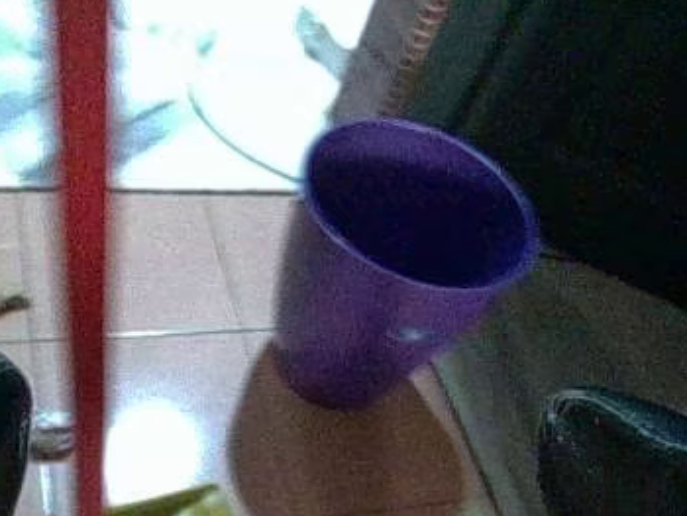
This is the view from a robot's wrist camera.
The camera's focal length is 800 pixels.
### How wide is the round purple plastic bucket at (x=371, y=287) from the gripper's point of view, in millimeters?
Roughly 333 mm.

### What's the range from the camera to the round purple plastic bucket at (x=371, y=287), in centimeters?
Roughly 82.5 cm.

